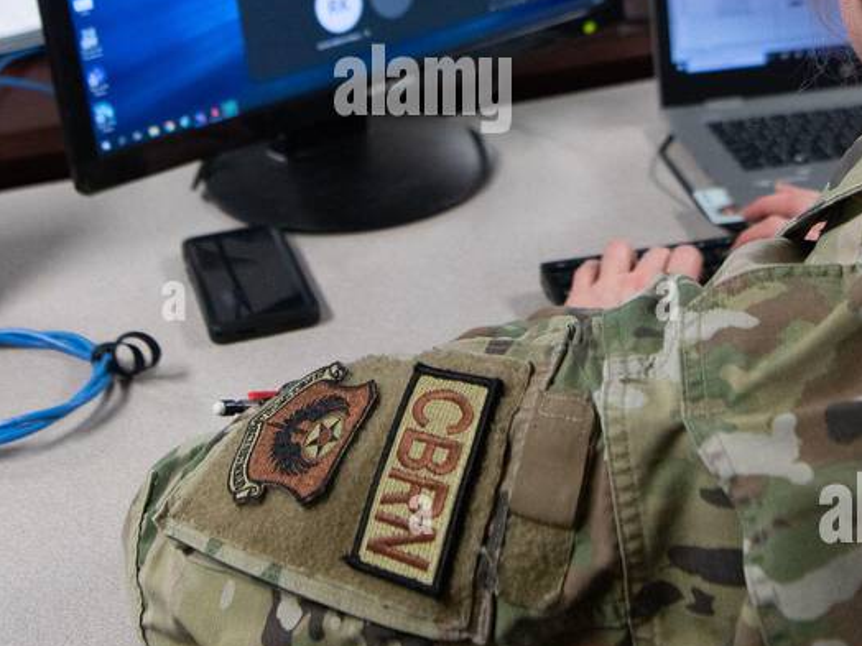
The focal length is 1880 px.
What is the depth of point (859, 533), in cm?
81.8
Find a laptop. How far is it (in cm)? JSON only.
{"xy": [750, 18], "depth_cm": 150.3}
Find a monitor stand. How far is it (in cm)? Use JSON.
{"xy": [351, 175], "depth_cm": 149.0}
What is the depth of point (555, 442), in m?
0.888
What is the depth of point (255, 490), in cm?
95.1
